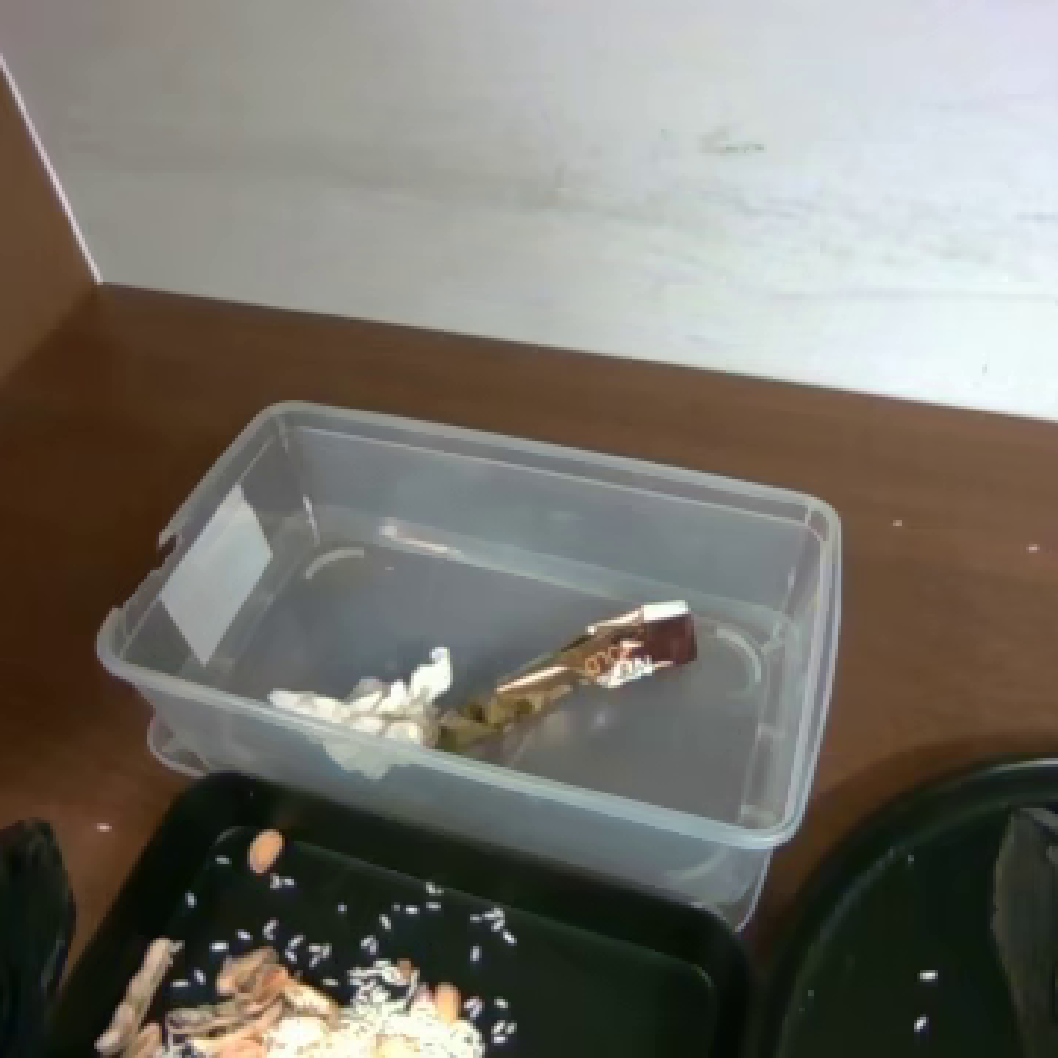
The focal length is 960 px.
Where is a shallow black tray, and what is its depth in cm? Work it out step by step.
Location: (618, 980)
Edge pixels: (107, 916), (715, 916)
Span in the image = 715 − 107 = 608 px
Real span ≈ 26.6 cm
Distance from the camera = focal length × real span / span in the image = 960 × 26.6 / 608 = 42.0 cm
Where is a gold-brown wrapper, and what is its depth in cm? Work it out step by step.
Location: (633, 645)
Edge pixels: (442, 719), (692, 624)
Span in the image = √((692 − 442)² + (719 − 624)²) = 267 px
Real span ≈ 14.0 cm
Distance from the camera = focal length × real span / span in the image = 960 × 14.0 / 267 = 50.3 cm
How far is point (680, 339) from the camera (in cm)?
68.5
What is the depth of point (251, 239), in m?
0.731
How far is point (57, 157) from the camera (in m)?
0.726
